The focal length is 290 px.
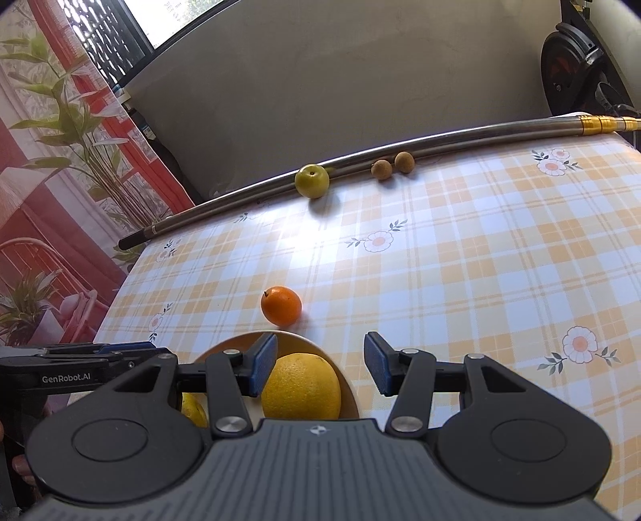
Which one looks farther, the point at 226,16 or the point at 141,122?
the point at 141,122

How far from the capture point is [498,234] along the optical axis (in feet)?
0.797

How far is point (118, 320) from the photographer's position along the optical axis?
1.412ft

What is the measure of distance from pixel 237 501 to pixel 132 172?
41.61 inches

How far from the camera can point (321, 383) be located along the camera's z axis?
0.177 metres

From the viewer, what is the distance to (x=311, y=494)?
38mm

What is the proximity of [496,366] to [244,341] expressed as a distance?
0.711 ft

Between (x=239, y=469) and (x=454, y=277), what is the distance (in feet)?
0.773

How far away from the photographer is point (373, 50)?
1.016 meters

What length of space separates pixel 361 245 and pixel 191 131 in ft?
4.994

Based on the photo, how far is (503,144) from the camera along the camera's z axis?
325 mm

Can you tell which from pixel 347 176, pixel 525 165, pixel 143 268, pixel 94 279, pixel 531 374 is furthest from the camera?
pixel 94 279

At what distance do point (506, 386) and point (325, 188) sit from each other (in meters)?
0.355

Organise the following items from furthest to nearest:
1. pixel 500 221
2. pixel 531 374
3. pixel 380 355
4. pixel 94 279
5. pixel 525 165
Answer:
pixel 94 279
pixel 525 165
pixel 500 221
pixel 531 374
pixel 380 355

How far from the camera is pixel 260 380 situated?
0.098 meters

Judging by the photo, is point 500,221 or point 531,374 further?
point 500,221

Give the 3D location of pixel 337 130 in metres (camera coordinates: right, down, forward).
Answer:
(0.096, -0.653, 1.347)

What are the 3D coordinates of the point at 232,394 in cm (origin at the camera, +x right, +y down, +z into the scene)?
(-2.2, 3.3, 6.9)

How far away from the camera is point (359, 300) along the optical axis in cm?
26.6

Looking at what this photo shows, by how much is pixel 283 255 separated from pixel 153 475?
1.057 feet

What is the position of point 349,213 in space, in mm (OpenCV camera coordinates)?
(38, -62, 356)

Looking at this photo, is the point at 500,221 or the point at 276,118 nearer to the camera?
the point at 500,221

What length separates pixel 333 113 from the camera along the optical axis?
4.208ft
